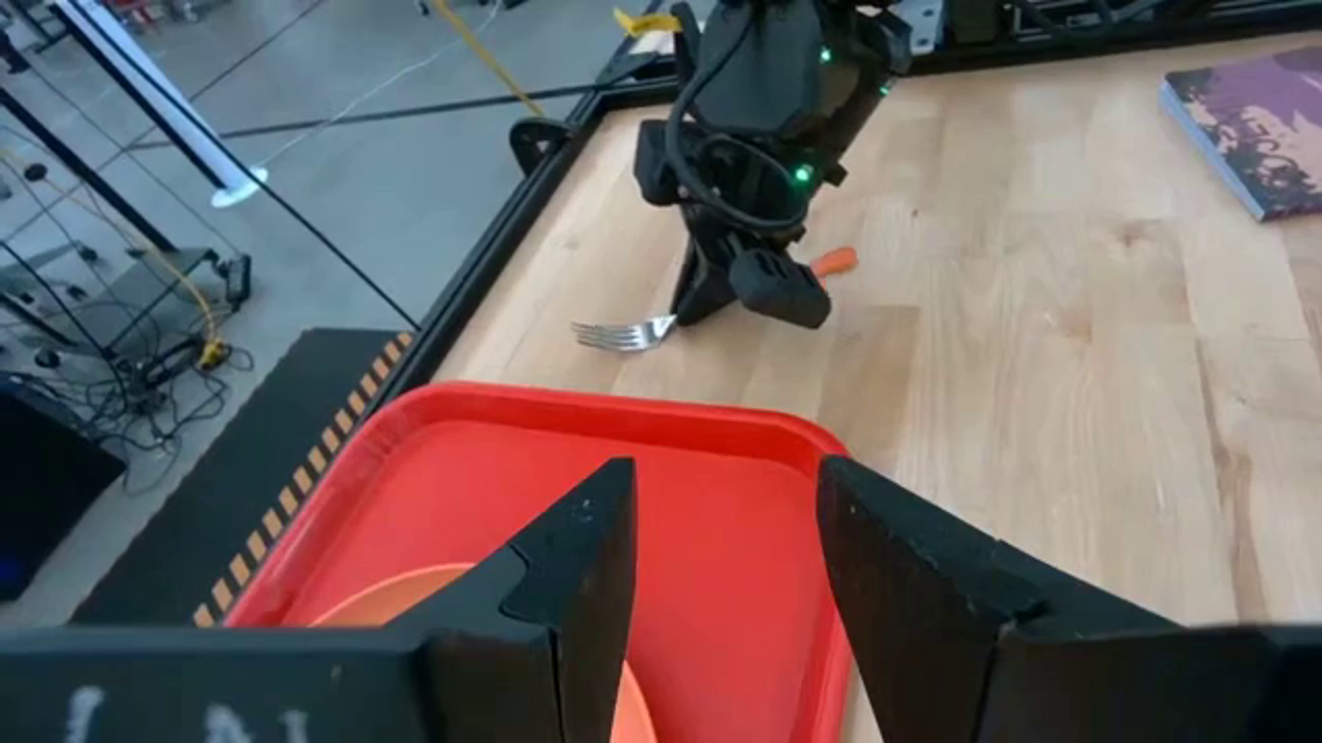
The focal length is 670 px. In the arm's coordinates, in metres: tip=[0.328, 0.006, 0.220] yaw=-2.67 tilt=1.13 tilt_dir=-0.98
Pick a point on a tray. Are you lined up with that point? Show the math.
Tray: pixel (465, 457)
Spot straight below the gripper: below the picture
Gap right in the picture ≈ -0.220 m
Gap up in the picture ≈ 0.225 m
Picture right, in the arm's axes = (cos(yaw), sin(yaw)) = (cos(-2.67), sin(-2.67)) = (-0.891, -0.454)
Picture up, in the arm's axes = (-sin(yaw), cos(yaw)) = (0.454, -0.891)
Move = gap right × picture right + gap up × picture up = -0.220 × (-0.891, -0.454) + 0.225 × (0.454, -0.891) = (0.298, -0.101) m
New position = tip + move = (0.328, 0.006) + (0.298, -0.101) = (0.626, -0.095) m
Length of the move = √(0.298² + (-0.101)²) = 0.315 m
Lined up (within 0.02 m)? 0.315 ≥ 0.02, so no
